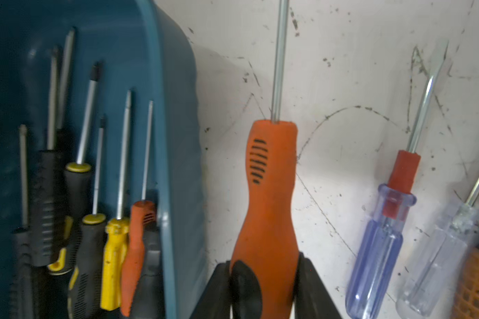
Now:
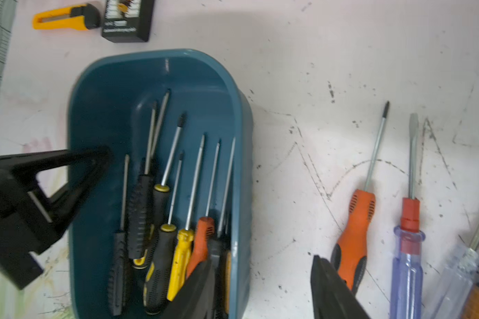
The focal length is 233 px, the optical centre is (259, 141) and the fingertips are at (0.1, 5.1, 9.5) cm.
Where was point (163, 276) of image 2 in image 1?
[92, 280]
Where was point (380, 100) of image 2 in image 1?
[357, 28]
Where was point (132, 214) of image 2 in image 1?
[33, 206]
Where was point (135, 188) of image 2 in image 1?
[37, 170]
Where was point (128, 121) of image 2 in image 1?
[17, 76]
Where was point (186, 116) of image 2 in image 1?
[103, 66]
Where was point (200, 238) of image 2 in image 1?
[136, 229]
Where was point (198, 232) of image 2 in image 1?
[133, 221]
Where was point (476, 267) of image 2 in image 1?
[472, 225]
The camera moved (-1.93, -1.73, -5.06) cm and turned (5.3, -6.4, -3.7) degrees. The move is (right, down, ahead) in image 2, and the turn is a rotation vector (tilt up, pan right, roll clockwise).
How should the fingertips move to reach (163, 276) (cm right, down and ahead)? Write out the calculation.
In image 1: (92, 280)
Lens distortion: small
Corrected for the turn = (92, 280) rotated by (-5.3, 6.4, 3.7) degrees = (112, 289)
Disparity in x = 112 - 163 = -51 px
Pixels from centre = 112 - 259 = -147 px
Depth = (focal length * move right - pixels from centre * move ahead) / disparity = (233 * (-1.93) - (-147) * (-5.06)) / (-51) = (-449.69 - 743.82) / (-51) = -1193.51 / (-51) = 23.4 cm
Right of the camera ≈ -9.6 cm
Down from the camera ≈ 12.7 cm
From the fingertips = (right, down, depth) - fingertips = (-9.6, 12.7, 23.4) - (0.1, 5.1, 9.5) = (-9.7, 7.6, 13.9) cm
Between the fingers? no
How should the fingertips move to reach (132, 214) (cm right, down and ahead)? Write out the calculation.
In image 1: (33, 206)
Lens distortion: small
Corrected for the turn = (33, 206) rotated by (-5.3, 6.4, 3.7) degrees = (70, 209)
Disparity in x = 70 - 132 = -62 px
Pixels from centre = 70 - 259 = -189 px
Depth = (focal length * move right - pixels from centre * move ahead) / disparity = (233 * (-1.93) - (-189) * (-5.06)) / (-62) = (-449.69 - 956.34) / (-62) = -1406.03 / (-62) = 22.7 cm
Right of the camera ≈ -12.4 cm
Down from the camera ≈ 6.6 cm
From the fingertips = (right, down, depth) - fingertips = (-12.4, 6.6, 22.7) - (0.1, 5.1, 9.5) = (-12.5, 1.5, 13.2) cm
Between the fingers? no
